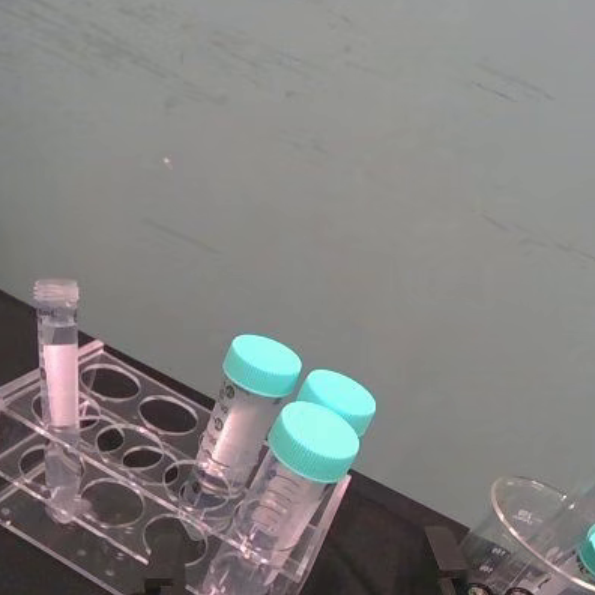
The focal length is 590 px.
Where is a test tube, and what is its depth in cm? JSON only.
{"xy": [57, 296], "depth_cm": 25.2}
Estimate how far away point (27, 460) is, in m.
0.294
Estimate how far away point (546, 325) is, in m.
0.701
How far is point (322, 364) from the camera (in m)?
0.808
